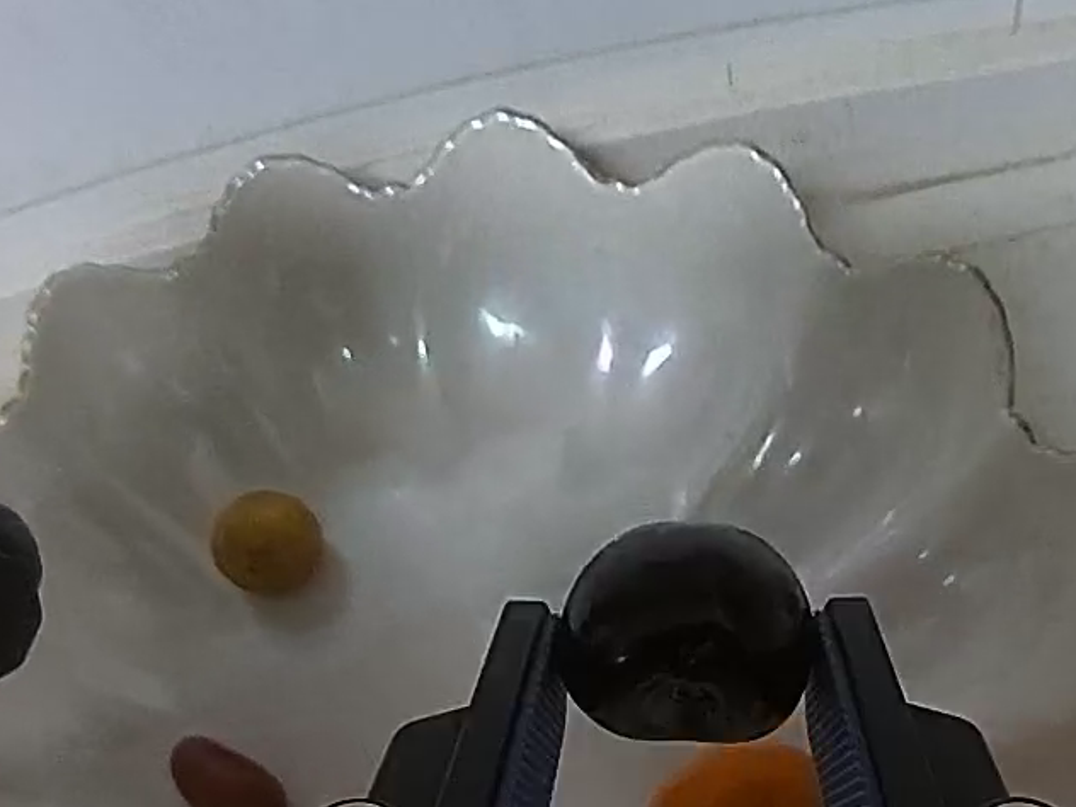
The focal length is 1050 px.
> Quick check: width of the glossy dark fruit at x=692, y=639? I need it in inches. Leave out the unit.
1.1
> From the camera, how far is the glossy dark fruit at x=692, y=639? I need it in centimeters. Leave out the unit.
11.1
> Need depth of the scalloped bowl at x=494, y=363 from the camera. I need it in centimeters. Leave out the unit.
26.7
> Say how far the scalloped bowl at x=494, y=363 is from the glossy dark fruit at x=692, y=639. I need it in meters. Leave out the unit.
0.166
